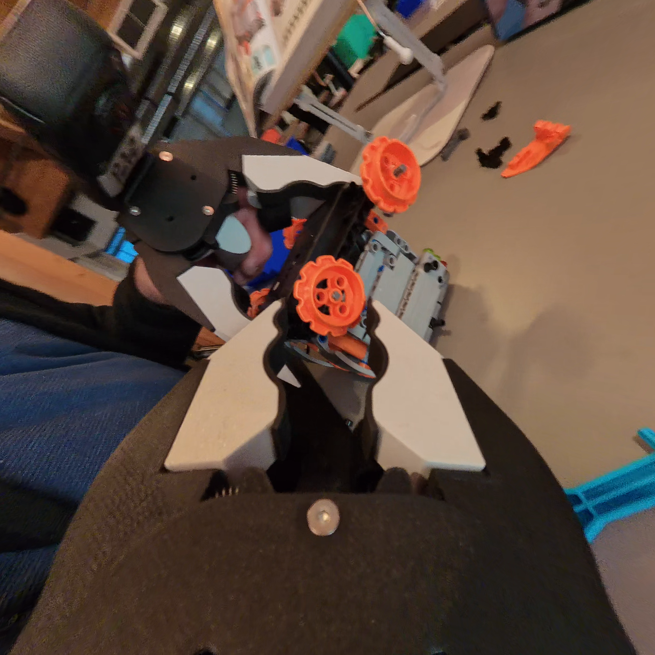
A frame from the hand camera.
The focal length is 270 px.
Where along the depth axis is the spot at pixel <638, 288>, counting from the camera (cm)? No need to be exact.
13 cm
Where along the depth axis is the spot at pixel <310, 220>, counting from the camera (cm)? No need to be exact.
21 cm
Where along the depth axis is the spot at pixel <635, 77>, counting from the camera (cm)? No need to be exact.
18 cm
Where along the depth axis is the spot at pixel <212, 452>, counting from the camera (cm)? No need to be exact.
6 cm
Where along the depth axis is the spot at pixel <367, 460>, counting from the camera (cm)? No need to be exact.
20 cm
Where along the depth axis is the spot at pixel <482, 455>, counting from the camera (cm)? No need to be exact.
6 cm
How far is the spot at pixel <638, 288> away from the spot at pixel <310, 220> (cm)? No need to be exact.
19 cm
